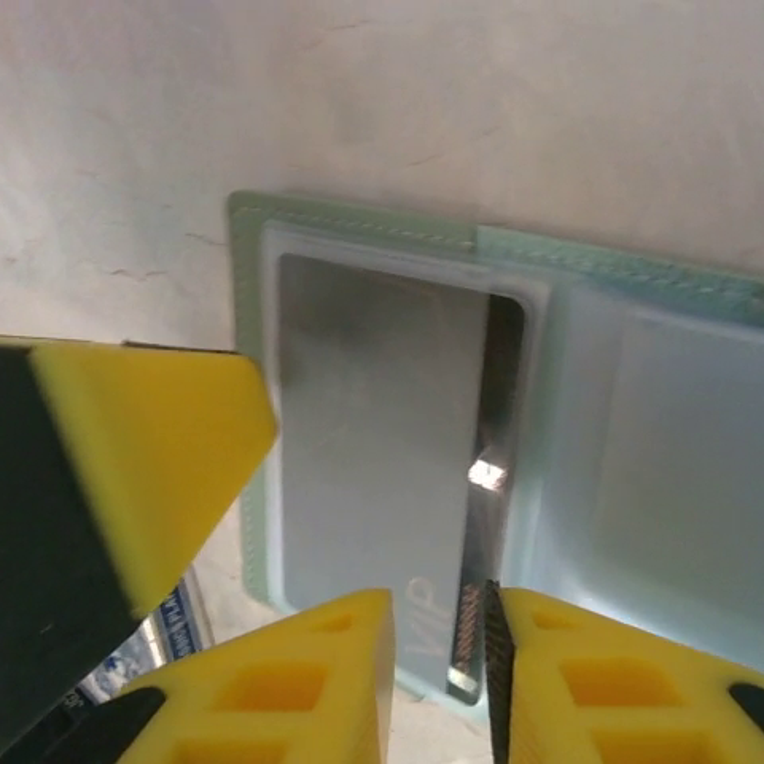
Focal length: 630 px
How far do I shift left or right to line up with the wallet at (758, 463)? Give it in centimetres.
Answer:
4.0 centimetres to the right.
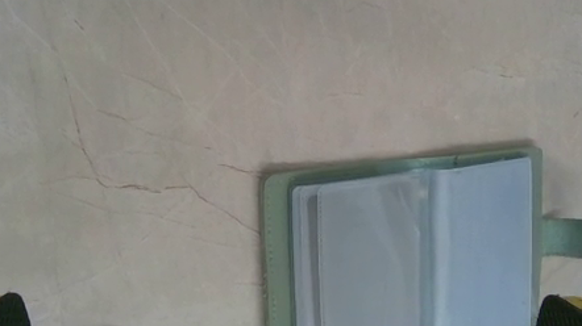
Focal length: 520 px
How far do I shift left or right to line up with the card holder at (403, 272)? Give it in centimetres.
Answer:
5.7 centimetres to the right.
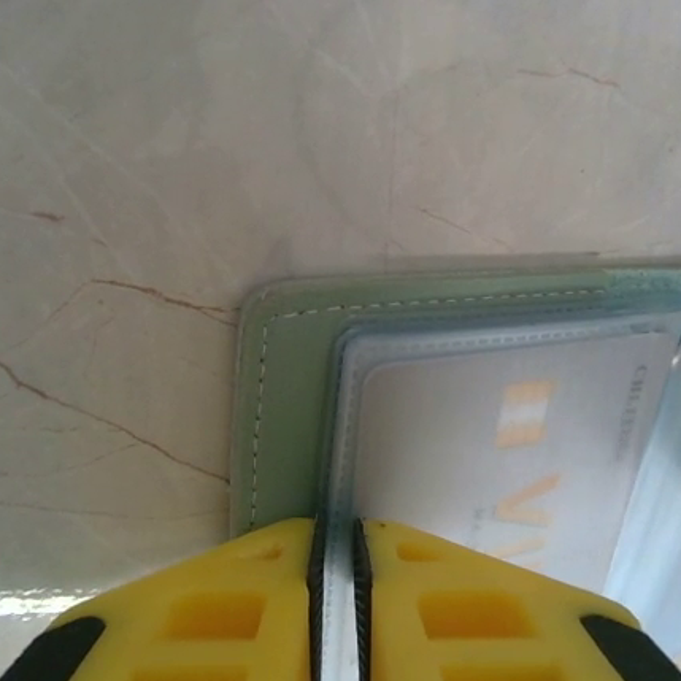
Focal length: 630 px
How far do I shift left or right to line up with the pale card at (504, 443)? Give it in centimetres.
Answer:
2.6 centimetres to the right.
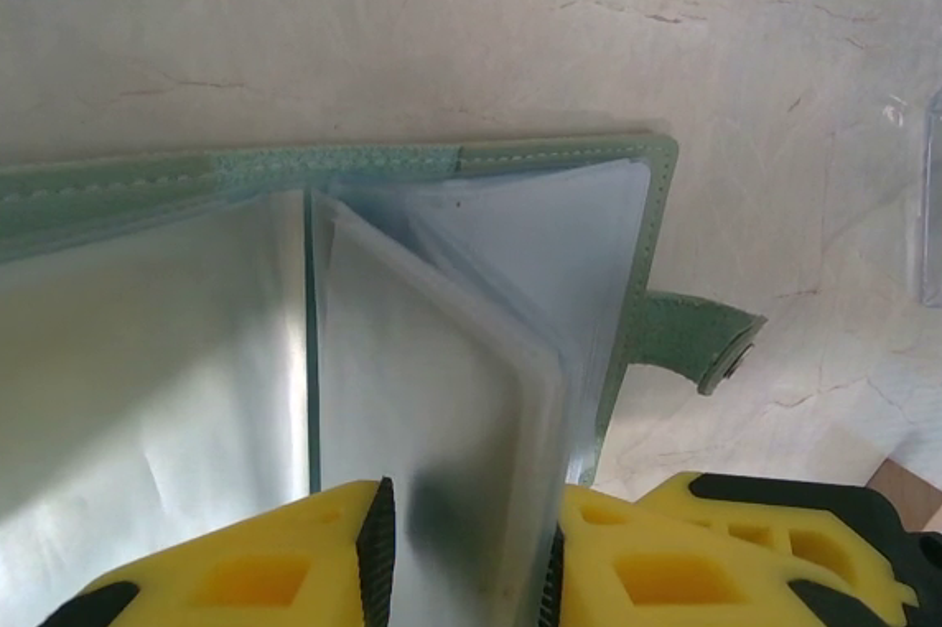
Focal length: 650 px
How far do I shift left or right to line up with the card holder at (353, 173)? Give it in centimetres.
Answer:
1.9 centimetres to the left.
